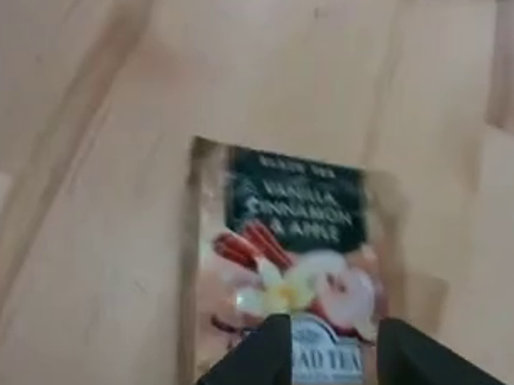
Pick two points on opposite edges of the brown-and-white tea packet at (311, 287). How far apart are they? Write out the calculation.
Real span ≈ 6.1 cm
Endpoints: (183, 268), (395, 300)
Apparent span = √((395 − 183)² + (300 − 268)²) = 214 px
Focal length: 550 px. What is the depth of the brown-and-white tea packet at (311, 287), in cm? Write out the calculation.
Depth = focal length × real span / apparent span = 550 × 6.1 / 214 = 15.7 cm
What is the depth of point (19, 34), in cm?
14.8
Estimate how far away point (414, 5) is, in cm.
21.2
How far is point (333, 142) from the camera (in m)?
0.174
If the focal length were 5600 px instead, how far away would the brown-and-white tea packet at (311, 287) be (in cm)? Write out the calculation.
Depth = focal length × real span / apparent span = 5600 × 6.1 / 214 = 159.6 cm
